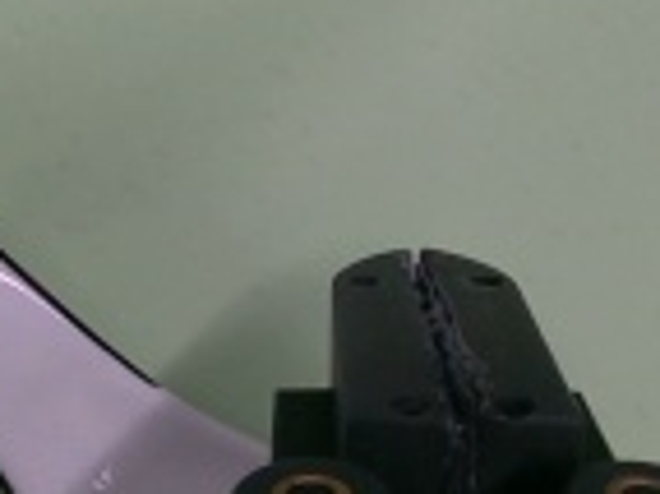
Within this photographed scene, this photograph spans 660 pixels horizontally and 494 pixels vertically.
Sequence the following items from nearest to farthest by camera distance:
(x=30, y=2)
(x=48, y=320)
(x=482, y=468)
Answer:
(x=482, y=468) → (x=48, y=320) → (x=30, y=2)

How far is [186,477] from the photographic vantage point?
0.094 meters

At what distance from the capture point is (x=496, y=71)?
0.152m

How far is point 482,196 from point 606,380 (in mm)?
31

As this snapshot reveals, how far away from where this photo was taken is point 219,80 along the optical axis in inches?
5.60

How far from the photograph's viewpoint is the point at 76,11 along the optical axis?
143 millimetres

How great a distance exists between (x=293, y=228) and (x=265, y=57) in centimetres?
2.8

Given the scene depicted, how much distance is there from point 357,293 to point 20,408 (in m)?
0.045

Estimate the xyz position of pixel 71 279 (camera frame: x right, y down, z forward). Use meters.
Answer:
(-0.032, 0.004, 0.126)

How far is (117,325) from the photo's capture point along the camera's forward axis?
0.124 metres

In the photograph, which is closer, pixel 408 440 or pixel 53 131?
pixel 408 440

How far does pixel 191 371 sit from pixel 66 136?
0.037 meters

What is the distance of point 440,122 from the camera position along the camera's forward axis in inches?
5.73

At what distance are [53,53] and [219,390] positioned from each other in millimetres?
54

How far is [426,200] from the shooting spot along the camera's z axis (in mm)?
139

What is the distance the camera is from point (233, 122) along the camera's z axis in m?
0.140

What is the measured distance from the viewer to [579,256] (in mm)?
140

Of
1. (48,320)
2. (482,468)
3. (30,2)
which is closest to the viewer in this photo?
(482,468)

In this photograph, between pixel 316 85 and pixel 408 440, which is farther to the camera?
pixel 316 85

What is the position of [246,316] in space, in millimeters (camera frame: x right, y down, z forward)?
(-11, 9, 127)

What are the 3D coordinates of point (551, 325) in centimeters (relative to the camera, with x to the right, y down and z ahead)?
(3.0, 1.1, 13.4)

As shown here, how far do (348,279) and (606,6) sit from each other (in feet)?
0.273
